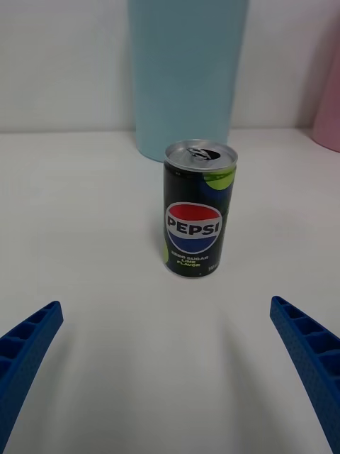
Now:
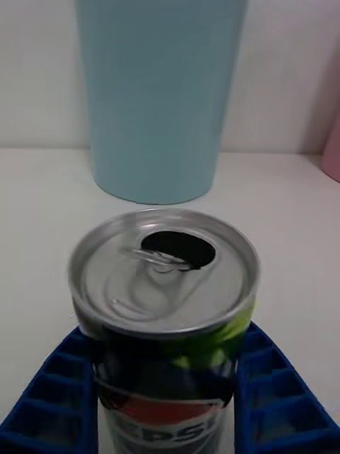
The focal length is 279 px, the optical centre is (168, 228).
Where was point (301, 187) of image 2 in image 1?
[293, 150]
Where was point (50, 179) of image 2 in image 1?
[109, 152]
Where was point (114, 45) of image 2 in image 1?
[162, 57]
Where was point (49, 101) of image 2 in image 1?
[103, 96]
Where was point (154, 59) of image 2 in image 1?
[188, 65]
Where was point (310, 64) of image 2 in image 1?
[299, 56]
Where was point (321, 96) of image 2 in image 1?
[309, 80]
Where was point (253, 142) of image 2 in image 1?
[257, 120]
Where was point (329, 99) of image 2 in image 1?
[315, 83]
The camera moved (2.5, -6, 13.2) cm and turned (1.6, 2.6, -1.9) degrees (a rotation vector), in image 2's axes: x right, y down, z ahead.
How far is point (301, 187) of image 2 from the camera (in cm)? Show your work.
In image 1: (293, 150)
Lens distortion: small
With the camera's turn undone = (293, 150) rotated by (-1.6, -2.6, 1.9) degrees = (280, 164)
Shift in y = 164 − 187 = -23 px
Pixels from centre = 164 − 228 = -64 px
Depth = (focal length × move down − pixels from centre × move ahead) ÷ shift = (279 × (-6) − (-64) × 13.2) ÷ (-23) = (-1674 − (-844.8)) ÷ (-23) = -829.2 ÷ (-23) = 36.1 cm
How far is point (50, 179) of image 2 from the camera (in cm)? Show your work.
In image 1: (109, 152)
Lens distortion: small
With the camera's turn undone = (109, 152) rotated by (-1.6, -2.6, 1.9) degrees = (99, 157)
Shift in x = 99 − 50 = 49 px
Pixels from centre = 99 − 168 = -69 px
Depth = (focal length × move right − pixels from centre × move ahead) ÷ shift = (279 × 2.5 − (-69) × 13.2) ÷ 49 = (697.5 − (-910.8)) ÷ 49 = 1608.3 ÷ 49 = 32.8 cm
